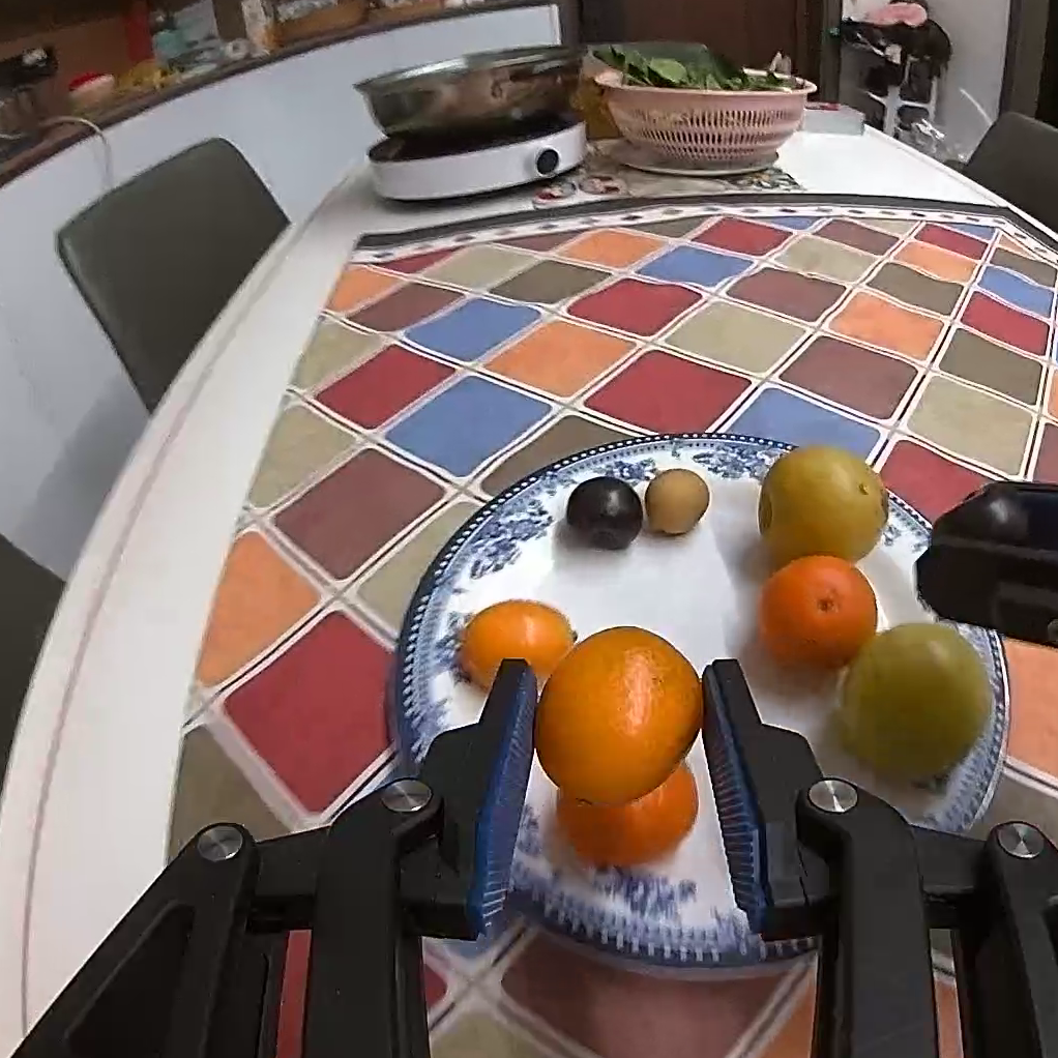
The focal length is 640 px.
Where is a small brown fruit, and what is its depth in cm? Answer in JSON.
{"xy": [678, 502], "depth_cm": 25.0}
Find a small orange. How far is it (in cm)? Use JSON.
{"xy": [515, 637], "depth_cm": 19.9}
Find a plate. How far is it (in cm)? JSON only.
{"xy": [419, 632], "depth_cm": 21.8}
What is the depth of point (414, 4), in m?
1.303
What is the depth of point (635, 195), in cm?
57.6
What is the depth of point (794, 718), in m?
0.200
